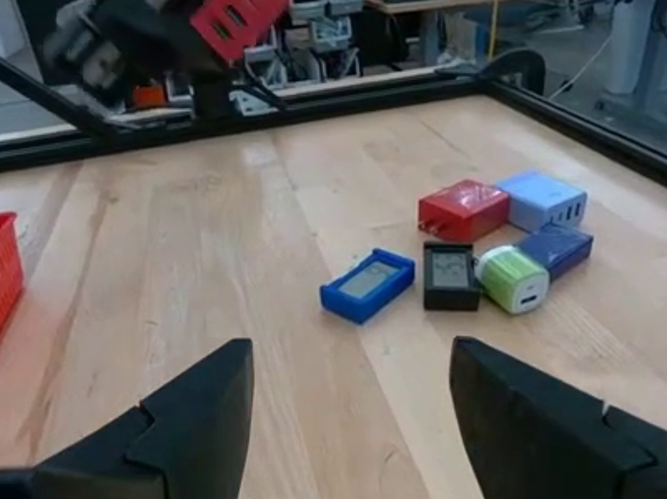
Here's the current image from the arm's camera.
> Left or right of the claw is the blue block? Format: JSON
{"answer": "right"}
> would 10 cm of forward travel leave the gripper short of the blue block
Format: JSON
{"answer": true}
